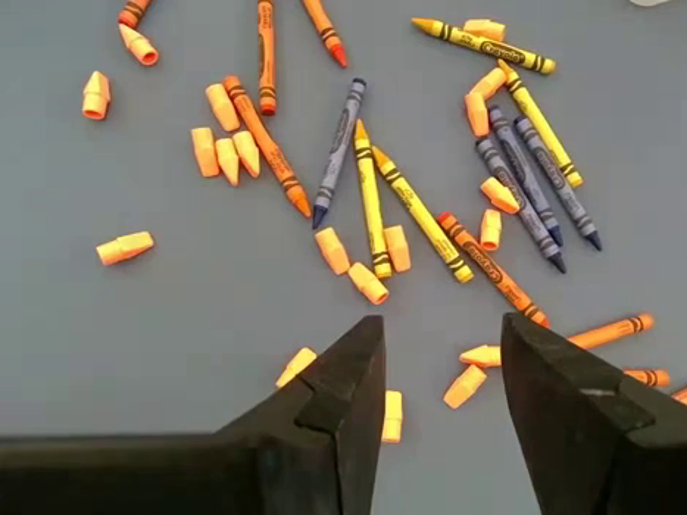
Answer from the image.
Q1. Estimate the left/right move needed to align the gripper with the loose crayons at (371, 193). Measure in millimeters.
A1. 25 to the left

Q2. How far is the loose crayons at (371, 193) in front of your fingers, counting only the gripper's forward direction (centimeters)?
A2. 16.5

